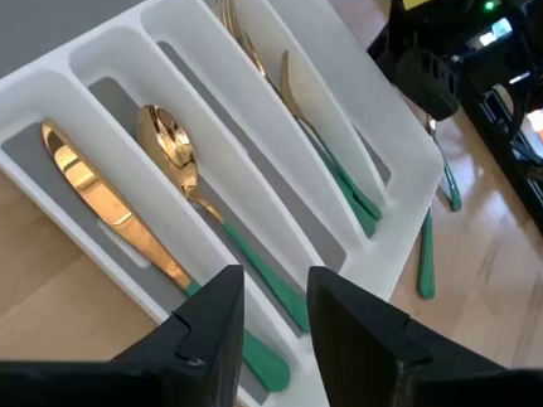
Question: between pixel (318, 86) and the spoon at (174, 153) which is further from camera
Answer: pixel (318, 86)

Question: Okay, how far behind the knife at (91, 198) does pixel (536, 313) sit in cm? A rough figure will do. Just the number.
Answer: 32

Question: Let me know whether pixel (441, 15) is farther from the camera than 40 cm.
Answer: No

